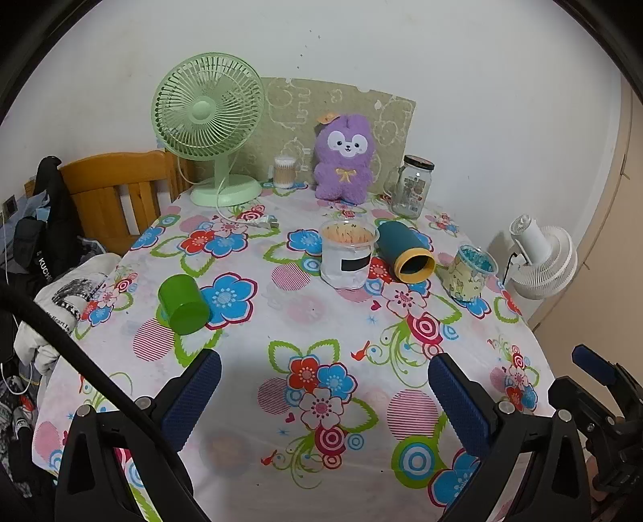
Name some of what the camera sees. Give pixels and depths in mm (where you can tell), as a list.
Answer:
- clear glass jar (414, 185)
- teal cup (405, 252): 338 mm
- purple fluffy toy bunny (346, 157): 502 mm
- flowery desk (322, 341): 269 mm
- green plastic fan (209, 109): 311 mm

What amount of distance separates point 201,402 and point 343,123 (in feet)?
1.961

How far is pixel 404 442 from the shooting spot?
0.187 meters

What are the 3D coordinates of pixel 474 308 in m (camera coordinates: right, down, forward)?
(0.239, 0.046, 0.342)

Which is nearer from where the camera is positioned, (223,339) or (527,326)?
(223,339)

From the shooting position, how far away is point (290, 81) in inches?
17.69

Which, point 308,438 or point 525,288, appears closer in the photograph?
point 308,438

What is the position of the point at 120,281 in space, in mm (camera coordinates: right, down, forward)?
(-309, 1, 282)

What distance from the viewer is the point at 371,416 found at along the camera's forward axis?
20.7 centimetres

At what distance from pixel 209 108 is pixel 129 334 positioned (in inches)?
14.55

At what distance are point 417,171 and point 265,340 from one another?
1.523ft

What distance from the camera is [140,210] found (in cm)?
59.6

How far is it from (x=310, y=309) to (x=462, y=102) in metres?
0.677

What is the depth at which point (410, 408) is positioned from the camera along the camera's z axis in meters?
0.216

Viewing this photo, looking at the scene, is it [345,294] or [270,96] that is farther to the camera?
[270,96]

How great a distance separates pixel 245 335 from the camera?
261mm

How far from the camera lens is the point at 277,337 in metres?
0.264

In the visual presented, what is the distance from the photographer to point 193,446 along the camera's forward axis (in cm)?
15.8
